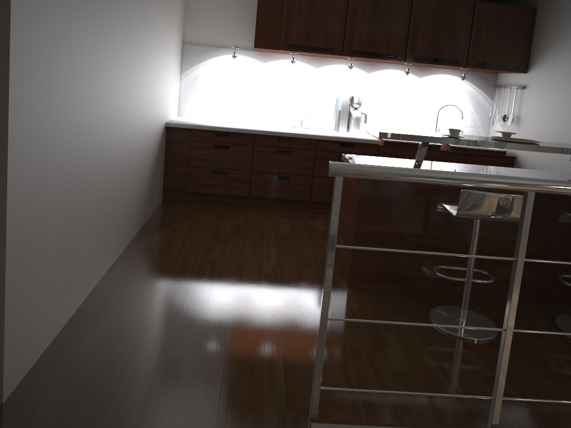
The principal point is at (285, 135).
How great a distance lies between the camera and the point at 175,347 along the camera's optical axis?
93.6 inches

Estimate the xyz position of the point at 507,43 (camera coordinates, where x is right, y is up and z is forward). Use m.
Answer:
(2.18, 0.91, 4.78)

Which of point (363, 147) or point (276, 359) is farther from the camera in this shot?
point (363, 147)

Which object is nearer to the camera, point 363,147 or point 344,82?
point 363,147

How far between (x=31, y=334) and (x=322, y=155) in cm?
318

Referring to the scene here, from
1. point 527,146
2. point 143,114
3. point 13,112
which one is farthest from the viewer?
point 143,114

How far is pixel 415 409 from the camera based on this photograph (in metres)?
2.08

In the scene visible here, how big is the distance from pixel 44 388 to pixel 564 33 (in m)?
4.56

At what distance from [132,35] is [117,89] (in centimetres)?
45

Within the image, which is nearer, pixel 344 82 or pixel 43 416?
pixel 43 416

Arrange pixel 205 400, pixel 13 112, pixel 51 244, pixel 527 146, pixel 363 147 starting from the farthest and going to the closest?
pixel 363 147, pixel 527 146, pixel 51 244, pixel 205 400, pixel 13 112

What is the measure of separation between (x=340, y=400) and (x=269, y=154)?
9.58ft

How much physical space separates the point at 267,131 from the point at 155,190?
1183 millimetres

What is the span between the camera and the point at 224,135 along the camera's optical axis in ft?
15.7

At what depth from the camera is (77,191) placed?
8.23ft

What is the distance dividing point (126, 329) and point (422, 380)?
1.48 m

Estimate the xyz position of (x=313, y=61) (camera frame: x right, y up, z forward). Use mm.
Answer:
(309, 815, 5351)

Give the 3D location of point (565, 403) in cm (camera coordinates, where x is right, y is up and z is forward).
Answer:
(127, -122, 221)

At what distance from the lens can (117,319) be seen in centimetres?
258

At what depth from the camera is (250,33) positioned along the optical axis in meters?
5.30

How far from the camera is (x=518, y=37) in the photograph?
4782mm

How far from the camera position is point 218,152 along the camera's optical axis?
15.7 ft

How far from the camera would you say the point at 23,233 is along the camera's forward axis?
195 centimetres
